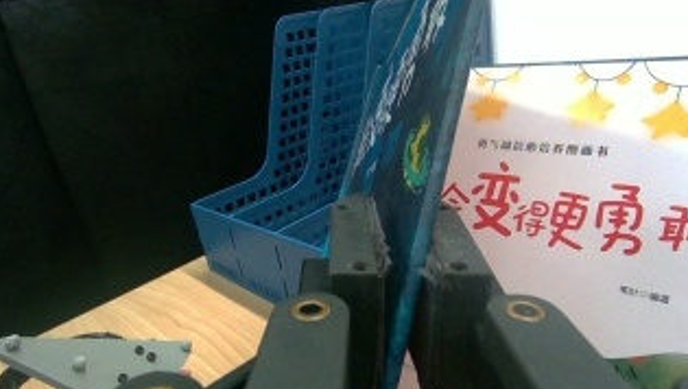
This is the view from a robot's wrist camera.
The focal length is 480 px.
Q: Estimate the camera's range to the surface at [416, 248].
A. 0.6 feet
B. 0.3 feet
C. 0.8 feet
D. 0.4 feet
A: B
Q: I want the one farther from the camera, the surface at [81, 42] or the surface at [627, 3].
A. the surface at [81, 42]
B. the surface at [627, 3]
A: B
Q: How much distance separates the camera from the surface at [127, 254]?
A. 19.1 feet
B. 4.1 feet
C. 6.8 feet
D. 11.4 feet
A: B
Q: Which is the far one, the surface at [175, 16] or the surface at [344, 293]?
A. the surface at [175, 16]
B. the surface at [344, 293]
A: A
